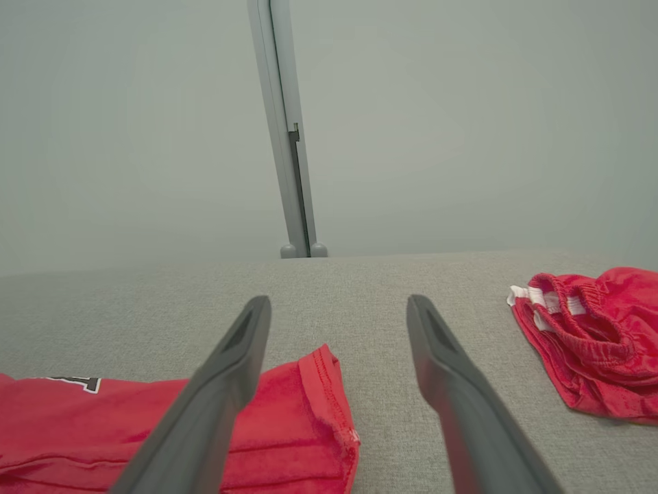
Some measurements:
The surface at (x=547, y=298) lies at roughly 11.8 in from the camera.
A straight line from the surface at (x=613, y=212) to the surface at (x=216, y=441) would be 35.0 in long.
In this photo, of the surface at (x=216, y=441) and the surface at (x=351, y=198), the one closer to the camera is the surface at (x=216, y=441).
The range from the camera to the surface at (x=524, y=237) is 29.2 in.
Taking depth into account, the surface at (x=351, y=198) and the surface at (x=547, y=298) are 19.5 in apart.
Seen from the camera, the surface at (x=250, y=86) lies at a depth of 26.6 in.
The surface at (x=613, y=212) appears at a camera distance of 27.3 in.
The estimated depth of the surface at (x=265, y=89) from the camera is 26.6 in.
